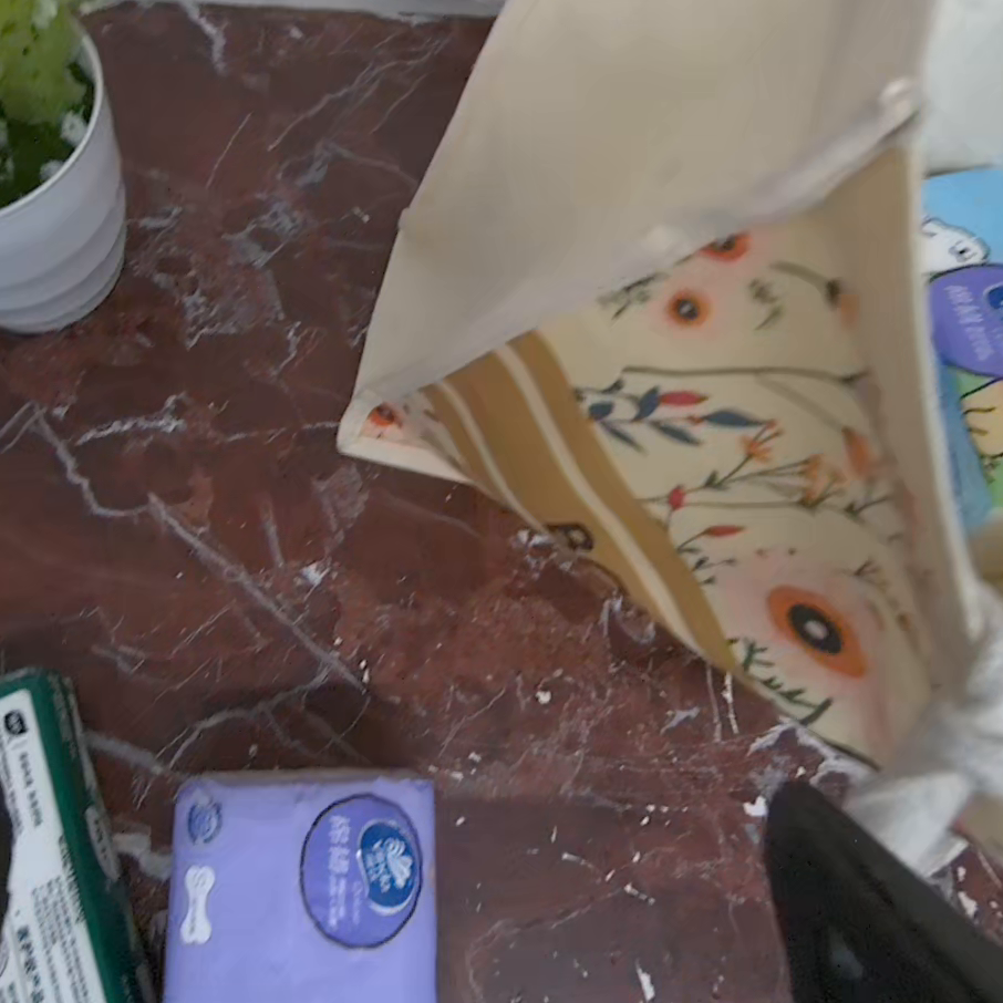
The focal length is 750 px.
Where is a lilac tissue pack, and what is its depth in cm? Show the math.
Position in the image: (299, 979)
Edge pixels: (168, 922), (435, 922)
Apparent span = 435 - 168 = 267 px
Physical span ≈ 9.5 cm
Depth = focal length * physical span / apparent span = 750 * 9.5 / 267 = 26.7 cm
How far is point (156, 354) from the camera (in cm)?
40.6
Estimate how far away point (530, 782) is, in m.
0.34
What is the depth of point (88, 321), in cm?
40.9
